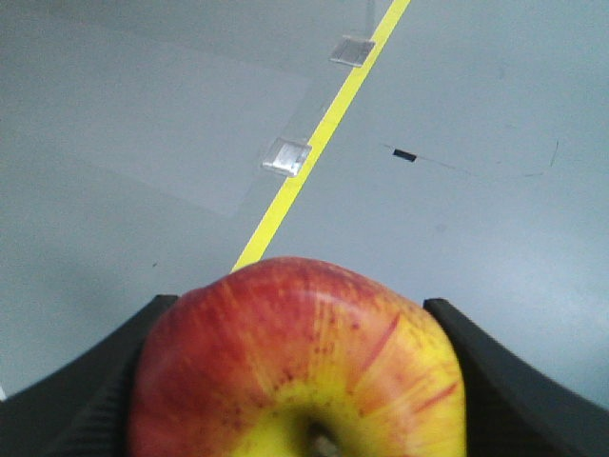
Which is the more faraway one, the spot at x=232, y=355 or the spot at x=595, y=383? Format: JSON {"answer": "spot at x=595, y=383"}
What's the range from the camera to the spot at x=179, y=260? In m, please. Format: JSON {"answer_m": 1.29}
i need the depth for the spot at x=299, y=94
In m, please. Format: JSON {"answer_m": 1.51}
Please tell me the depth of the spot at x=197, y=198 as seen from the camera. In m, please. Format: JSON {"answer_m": 1.38}
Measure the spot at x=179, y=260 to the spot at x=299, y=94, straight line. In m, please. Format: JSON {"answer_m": 0.65}
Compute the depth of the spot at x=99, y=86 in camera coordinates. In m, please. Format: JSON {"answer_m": 1.72}
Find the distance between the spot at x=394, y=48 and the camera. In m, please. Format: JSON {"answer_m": 1.54}
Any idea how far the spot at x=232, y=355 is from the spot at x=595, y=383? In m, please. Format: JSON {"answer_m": 1.11}
